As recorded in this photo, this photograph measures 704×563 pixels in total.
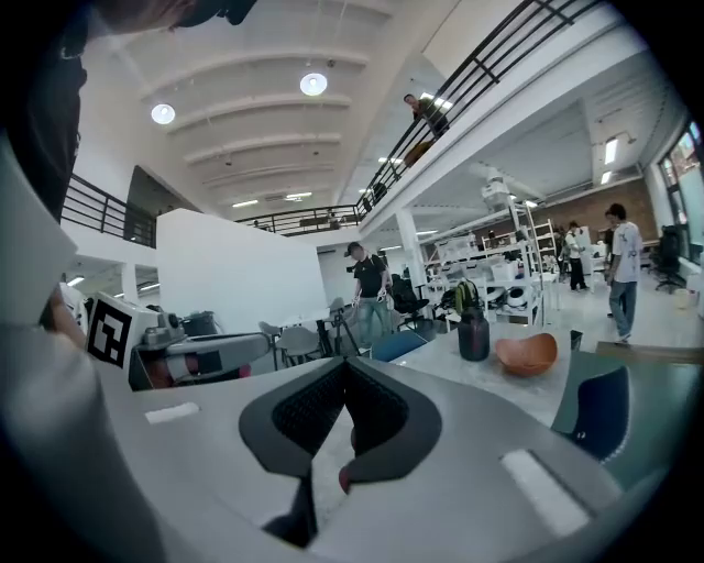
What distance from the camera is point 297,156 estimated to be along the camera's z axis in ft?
16.65

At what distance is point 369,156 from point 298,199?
3.78m

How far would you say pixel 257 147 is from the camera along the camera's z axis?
4127 mm

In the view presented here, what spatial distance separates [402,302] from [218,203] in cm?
835.6

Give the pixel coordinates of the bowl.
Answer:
(526,354)

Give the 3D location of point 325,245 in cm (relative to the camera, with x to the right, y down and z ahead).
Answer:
(-77.5, -96.9, 507.0)

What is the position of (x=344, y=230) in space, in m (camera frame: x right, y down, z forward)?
(-0.167, -1.484, 5.178)

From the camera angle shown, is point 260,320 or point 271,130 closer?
point 260,320

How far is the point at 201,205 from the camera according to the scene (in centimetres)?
479.1

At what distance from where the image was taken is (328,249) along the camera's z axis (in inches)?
224.78

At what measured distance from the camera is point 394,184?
338.4cm

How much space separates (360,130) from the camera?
3.66m

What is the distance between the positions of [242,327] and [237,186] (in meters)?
5.84

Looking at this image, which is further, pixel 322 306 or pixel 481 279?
pixel 322 306

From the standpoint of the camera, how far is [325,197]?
7.86 m

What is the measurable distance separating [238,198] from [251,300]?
5.85 metres

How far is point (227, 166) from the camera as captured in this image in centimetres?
433.4
